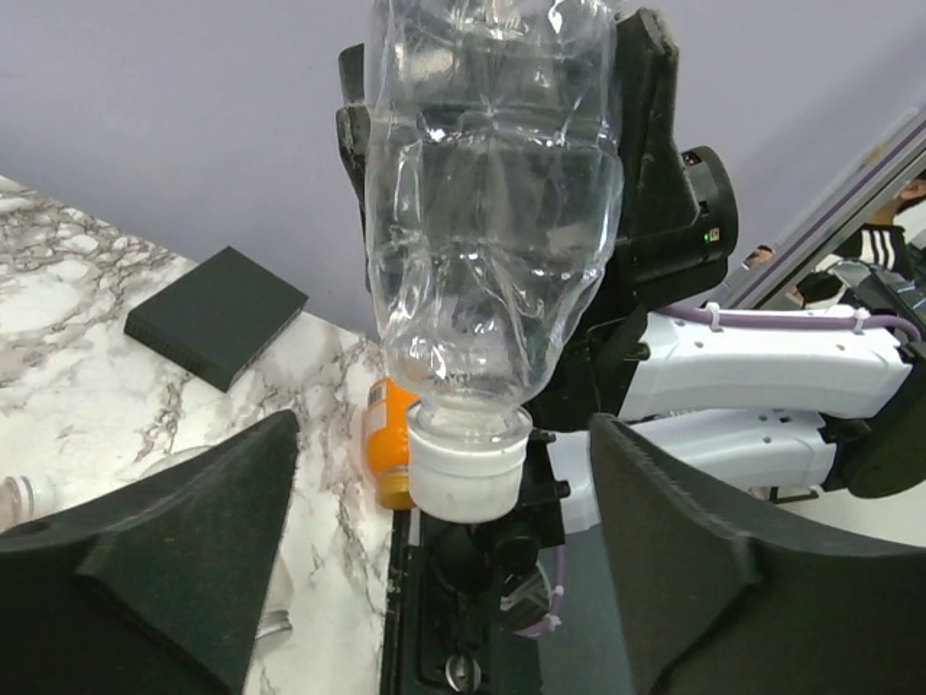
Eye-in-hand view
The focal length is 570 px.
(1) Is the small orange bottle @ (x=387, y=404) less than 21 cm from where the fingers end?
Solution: no
